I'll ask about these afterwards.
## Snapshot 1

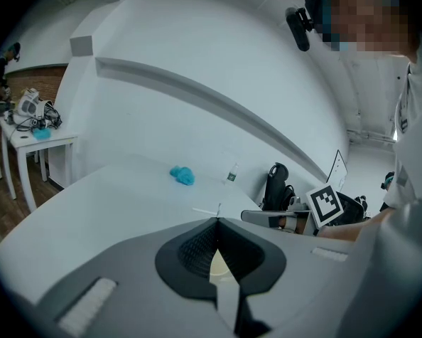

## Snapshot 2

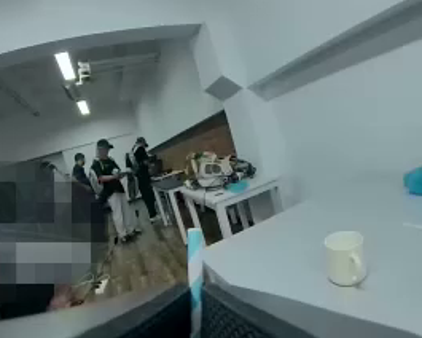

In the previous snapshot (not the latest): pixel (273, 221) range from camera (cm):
16.5
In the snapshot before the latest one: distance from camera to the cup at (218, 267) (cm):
22.9
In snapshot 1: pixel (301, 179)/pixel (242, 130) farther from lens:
pixel (301, 179)
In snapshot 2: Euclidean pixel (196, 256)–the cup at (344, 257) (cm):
43.9
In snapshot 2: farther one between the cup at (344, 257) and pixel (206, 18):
pixel (206, 18)
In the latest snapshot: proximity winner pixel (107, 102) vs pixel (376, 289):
pixel (376, 289)
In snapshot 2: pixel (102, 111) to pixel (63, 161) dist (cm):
154.1
